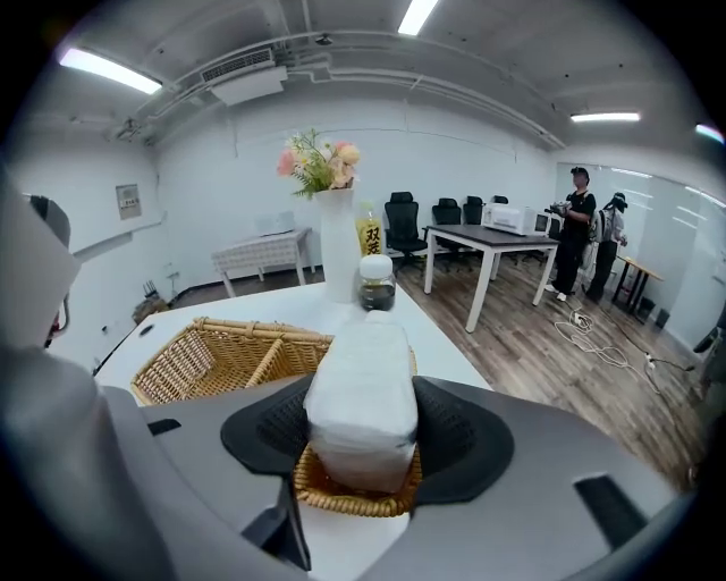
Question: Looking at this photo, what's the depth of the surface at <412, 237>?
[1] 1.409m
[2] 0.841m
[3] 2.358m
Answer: 3

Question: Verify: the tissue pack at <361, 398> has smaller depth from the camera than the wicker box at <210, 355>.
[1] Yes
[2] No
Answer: 1

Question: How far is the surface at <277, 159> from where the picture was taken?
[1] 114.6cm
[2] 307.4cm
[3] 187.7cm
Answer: 3

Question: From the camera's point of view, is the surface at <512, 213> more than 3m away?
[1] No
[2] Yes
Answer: 1

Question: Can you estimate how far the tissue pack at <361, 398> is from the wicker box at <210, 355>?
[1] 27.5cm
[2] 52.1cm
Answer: 1

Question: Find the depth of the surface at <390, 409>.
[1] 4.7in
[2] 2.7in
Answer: 2

